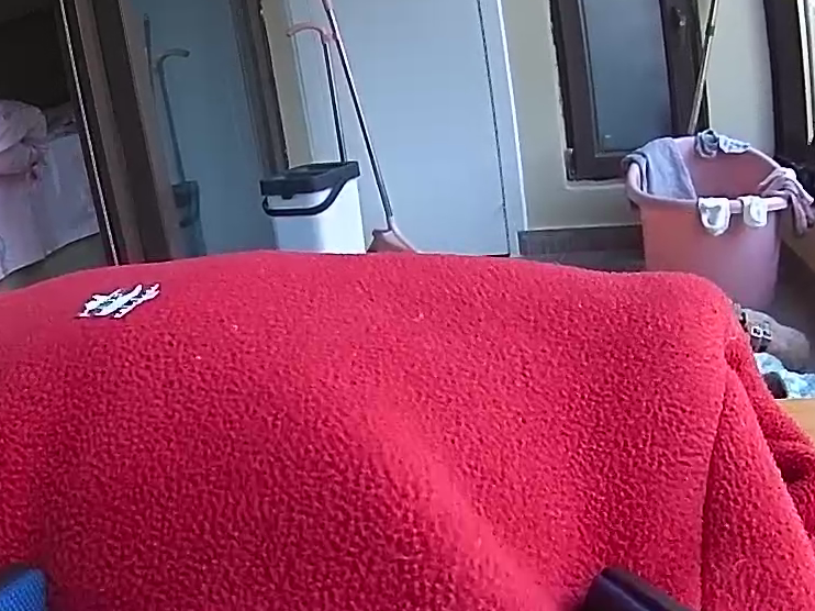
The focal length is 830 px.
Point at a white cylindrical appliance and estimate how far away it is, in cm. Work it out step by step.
Location: (309, 202)
Edges: (268, 215), (360, 205)
Size in pixels = √((360 − 268)² + (215 − 205)²) = 93 px
Real size ≈ 23.3 cm
Distance from the camera = focal length × real size / size in pixels = 830 × 23.3 / 93 = 207.9 cm
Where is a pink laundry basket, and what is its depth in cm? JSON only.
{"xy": [736, 256], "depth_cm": 161.9}
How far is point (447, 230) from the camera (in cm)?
243.5
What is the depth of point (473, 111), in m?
2.281
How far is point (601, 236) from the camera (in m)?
2.285
